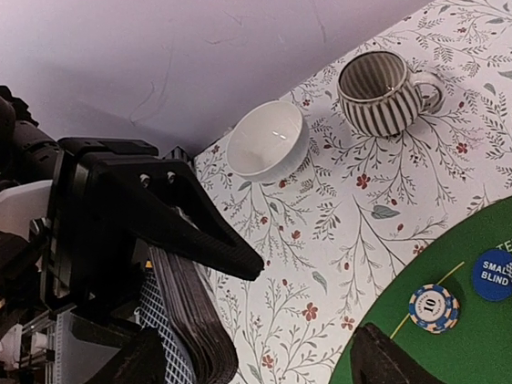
Input: Without moving the round blue button, would the gripper need to be moved left to get in line with it?
a. No b. Yes
Output: a.
Input: Suppose the gripper extends 20 centimetres forward. Do the fingertips end up beyond the point level with the chip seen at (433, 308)?
a. No b. Yes
Output: b.
Input: Quick check: does the chip need to move right to match the stationary gripper's horizontal position?
a. Yes b. No
Output: b.
